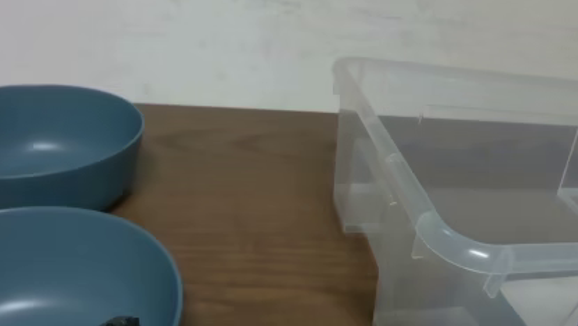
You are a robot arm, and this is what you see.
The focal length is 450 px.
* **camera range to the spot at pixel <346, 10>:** 563 mm
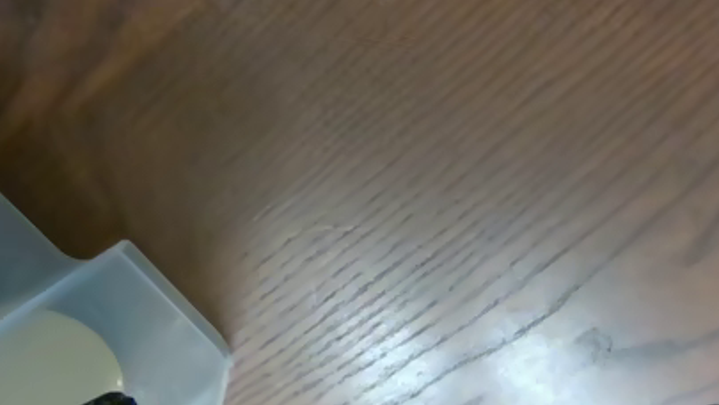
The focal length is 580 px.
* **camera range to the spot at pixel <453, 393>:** 233 mm
